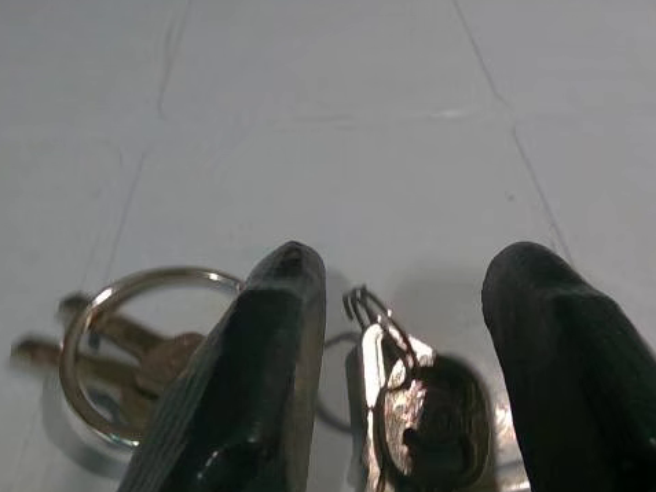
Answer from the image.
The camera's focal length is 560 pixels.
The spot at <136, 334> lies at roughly 113 millimeters from the camera.
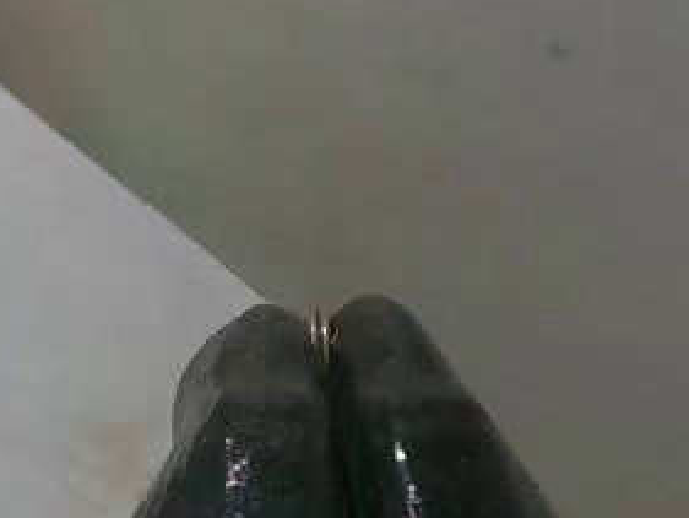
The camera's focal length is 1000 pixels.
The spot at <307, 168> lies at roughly 819 millimeters from the camera.
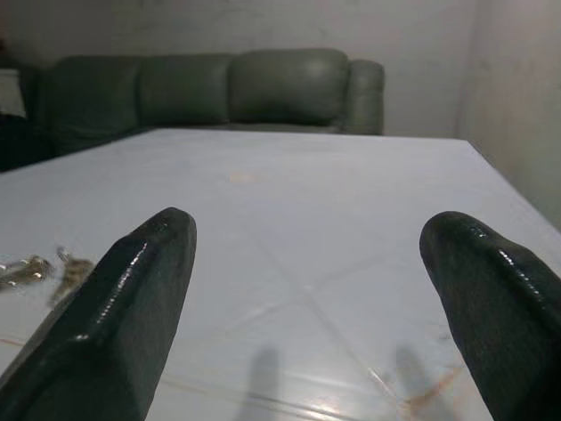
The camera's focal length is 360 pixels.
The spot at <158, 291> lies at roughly 72 millimeters from the camera.
